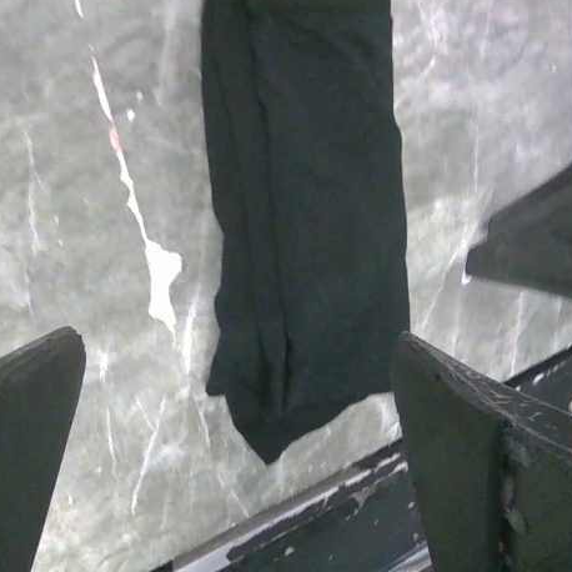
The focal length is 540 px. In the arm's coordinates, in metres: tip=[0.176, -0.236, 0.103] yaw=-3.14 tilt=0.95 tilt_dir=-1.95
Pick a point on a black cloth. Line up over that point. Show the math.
Black cloth: at (304, 140)
Going straight down, the gripper lands at: (144, 308)
Offset right in the image: about 0.060 m
Offset up in the image: about 0.072 m
Image right, in the arm's axes = (cos(yaw), sin(yaw)) = (cos(-3.14), sin(-3.14)) = (-1.000, -0.002)
Image up, in the arm's axes = (-sin(yaw), cos(yaw)) = (0.002, -1.000)
Move = offset right * image right + offset up * image up = 0.060 * (-1.000, -0.002) + 0.072 * (0.002, -1.000) = (-0.060, -0.072) m
Goal = tip + move = (0.176, -0.236) + (-0.060, -0.072) = (0.116, -0.308) m
Distance to move = sqrt((-0.060)^2 + (-0.072)^2) = 0.094 m
Lined up already (within 0.02 m)? 0.094 >= 0.02, so no
